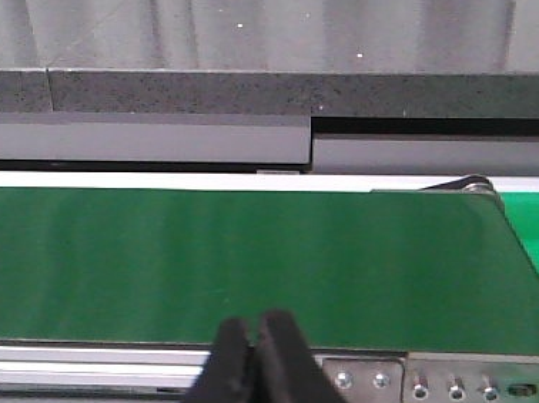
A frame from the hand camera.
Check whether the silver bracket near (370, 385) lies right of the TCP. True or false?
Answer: True
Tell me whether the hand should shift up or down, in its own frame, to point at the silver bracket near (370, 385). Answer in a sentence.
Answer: In the end effector's frame, the vertical direction toward the silver bracket near (370, 385) is down.
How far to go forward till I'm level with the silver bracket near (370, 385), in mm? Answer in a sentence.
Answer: In the gripper's forward direction, the gap from the tips to the silver bracket near (370, 385) measures 152 mm.
